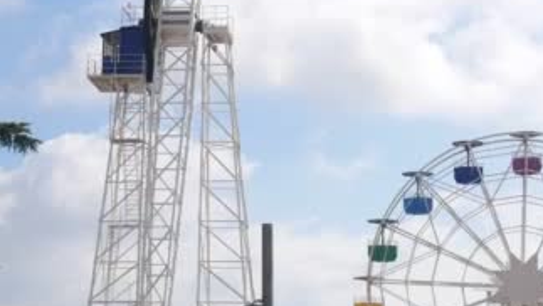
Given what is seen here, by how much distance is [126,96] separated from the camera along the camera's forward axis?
55.8 metres

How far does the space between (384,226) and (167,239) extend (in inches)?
323

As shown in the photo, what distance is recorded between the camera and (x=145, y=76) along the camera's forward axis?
175ft

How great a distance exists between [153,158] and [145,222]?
7.74 ft

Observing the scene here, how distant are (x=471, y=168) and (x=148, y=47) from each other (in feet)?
40.1

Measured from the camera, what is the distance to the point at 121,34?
55.2 meters

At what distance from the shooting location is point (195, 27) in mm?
53134

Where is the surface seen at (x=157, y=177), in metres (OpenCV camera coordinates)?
(-3.72, 0.80, 52.23)

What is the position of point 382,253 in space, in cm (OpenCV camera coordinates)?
(328, 296, 4715)

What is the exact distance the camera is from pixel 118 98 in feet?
183

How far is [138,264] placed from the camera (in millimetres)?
50845

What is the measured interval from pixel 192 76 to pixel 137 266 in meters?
6.60

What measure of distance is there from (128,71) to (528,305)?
55.2 ft

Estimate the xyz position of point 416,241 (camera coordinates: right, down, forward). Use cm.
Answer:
(428, 261, 4716)

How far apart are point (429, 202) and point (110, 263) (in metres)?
11.3

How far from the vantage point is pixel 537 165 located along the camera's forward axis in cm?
4663

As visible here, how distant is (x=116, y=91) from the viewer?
183 ft

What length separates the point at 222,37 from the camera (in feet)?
176
